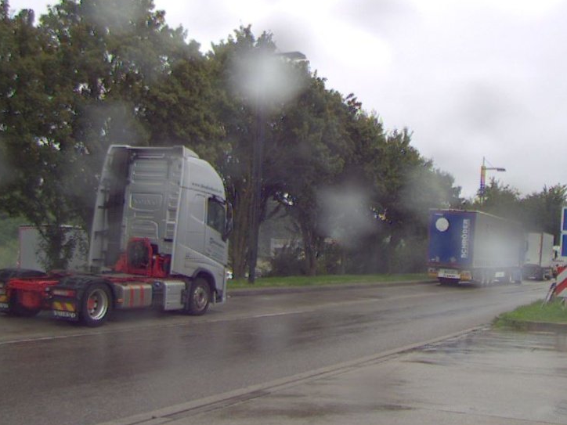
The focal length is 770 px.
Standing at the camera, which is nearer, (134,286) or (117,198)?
(134,286)

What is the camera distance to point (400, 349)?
11670 mm

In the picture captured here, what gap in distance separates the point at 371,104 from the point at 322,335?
38.5m

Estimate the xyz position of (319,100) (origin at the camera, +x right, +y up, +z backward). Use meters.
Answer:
(1.42, 4.26, -31.01)

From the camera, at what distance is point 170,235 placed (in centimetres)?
1781

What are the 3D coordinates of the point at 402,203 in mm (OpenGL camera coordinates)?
(7737, 521, -50272)

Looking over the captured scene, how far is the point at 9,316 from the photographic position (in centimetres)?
1544

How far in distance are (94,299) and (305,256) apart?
25.1m

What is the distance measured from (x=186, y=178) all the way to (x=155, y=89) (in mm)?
4394

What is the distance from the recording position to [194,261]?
1873 centimetres

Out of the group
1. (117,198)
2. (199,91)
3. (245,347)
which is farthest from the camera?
(199,91)

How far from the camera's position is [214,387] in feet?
27.1

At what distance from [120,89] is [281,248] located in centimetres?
2157

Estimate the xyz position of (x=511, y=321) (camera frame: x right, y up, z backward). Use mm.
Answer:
(5329, -2452, -17919)

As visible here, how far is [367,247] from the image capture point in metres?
54.3

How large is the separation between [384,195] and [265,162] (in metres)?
15.6

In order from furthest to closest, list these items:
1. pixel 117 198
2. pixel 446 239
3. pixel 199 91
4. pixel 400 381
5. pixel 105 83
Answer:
1. pixel 446 239
2. pixel 199 91
3. pixel 105 83
4. pixel 117 198
5. pixel 400 381

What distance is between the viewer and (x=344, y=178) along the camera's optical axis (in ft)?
128

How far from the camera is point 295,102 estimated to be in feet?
103

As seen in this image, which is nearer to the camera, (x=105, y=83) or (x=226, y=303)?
(x=226, y=303)

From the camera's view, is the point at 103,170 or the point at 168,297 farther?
the point at 103,170

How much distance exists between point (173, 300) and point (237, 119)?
43.0ft

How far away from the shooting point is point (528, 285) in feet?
66.7
